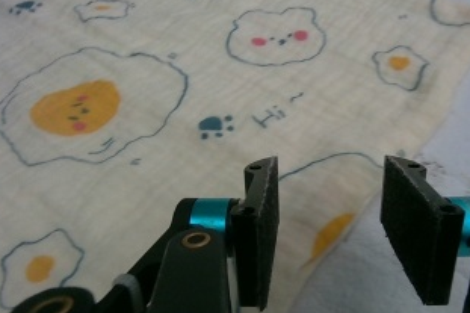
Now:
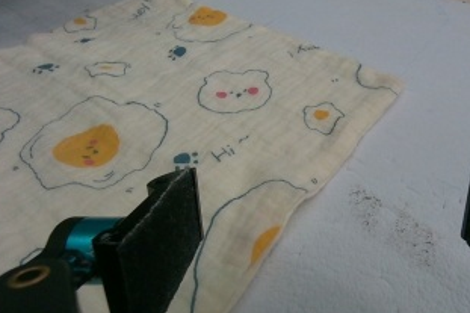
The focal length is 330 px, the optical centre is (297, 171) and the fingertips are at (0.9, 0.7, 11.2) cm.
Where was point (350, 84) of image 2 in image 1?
[424, 21]
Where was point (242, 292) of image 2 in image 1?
[298, 292]
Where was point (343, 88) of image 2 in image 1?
[417, 27]
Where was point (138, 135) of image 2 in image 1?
[147, 93]
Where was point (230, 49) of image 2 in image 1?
out of view
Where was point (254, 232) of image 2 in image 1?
[319, 217]
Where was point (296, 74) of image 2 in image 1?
[352, 11]
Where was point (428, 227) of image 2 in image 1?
out of view
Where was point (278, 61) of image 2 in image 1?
out of view
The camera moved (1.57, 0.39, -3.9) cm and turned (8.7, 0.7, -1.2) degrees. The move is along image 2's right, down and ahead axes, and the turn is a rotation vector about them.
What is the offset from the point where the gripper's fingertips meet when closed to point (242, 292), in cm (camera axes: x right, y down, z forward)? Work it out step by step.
In image 1: (298, 292)
Lens distortion: small
With the camera's turn undone = (298, 292) rotated by (-8.7, -0.7, 1.2) degrees = (291, 353)
Disparity in y = 353 - 292 = 61 px
Pixels from centre = 353 - 171 = 182 px
Depth = (focal length · move down - pixels from centre · move ahead) / disparity = (330 · 0.39 - 182 · (-3.9)) / 61 = (128.7 - (-709.8)) / 61 = 838.5 / 61 = 13.7 cm
Right of the camera = (x - centre x) · depth / focal length = (242 - 297) · 13.7 / 330 = -2.3 cm
Down from the camera = (y - centre y) · depth / focal length = (292 - 171) · 13.7 / 330 = 5.0 cm
From the fingertips = (right, down, depth) - fingertips = (-2.3, 5.0, 13.7) - (0.9, 0.7, 11.2) = (-3.2, 4.3, 2.5) cm
Between the fingers? no
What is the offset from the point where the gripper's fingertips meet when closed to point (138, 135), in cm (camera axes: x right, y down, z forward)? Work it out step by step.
In image 1: (147, 93)
Lens distortion: small
With the camera's turn undone = (147, 93) rotated by (-8.7, -0.7, 1.2) degrees = (147, 141)
Disparity in x = 147 - 138 = 9 px, too small to triangulate
Estimated depth ≈ 20.3 cm
Right of the camera = (x - centre x) · depth / focal length = (138 - 297) · 20.3 / 330 = -9.8 cm
Down from the camera = (y - centre y) · depth / focal length = (135 - 171) · 20.3 / 330 = -2.2 cm
From the fingertips = (right, down, depth) - fingertips = (-9.8, -2.2, 20.3) - (0.9, 0.7, 11.2) = (-10.7, -2.9, 9.1) cm
Between the fingers? no
